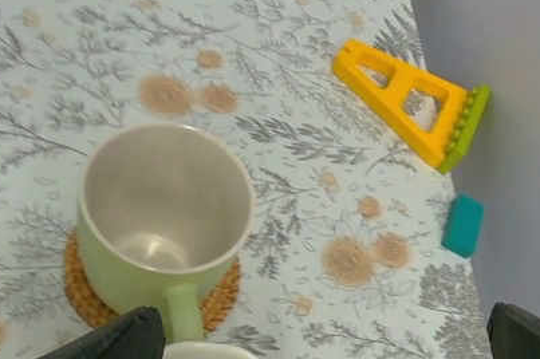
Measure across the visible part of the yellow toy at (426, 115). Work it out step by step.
Real size ≈ 11.0 cm
Edge pixels: (352, 90), (474, 132)
Apparent size = √((474 − 352)² + (132 − 90)²) = 129 px
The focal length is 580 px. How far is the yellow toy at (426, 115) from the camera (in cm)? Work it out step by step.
Depth = focal length × real size ÷ apparent size = 580 × 11.0 ÷ 129 = 49.5 cm
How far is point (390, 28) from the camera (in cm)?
56.8
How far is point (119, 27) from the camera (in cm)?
44.0
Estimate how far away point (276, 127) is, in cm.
45.5
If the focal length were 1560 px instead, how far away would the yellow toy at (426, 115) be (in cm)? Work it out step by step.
Depth = focal length × real size ÷ apparent size = 1560 × 11.0 ÷ 129 = 133.0 cm
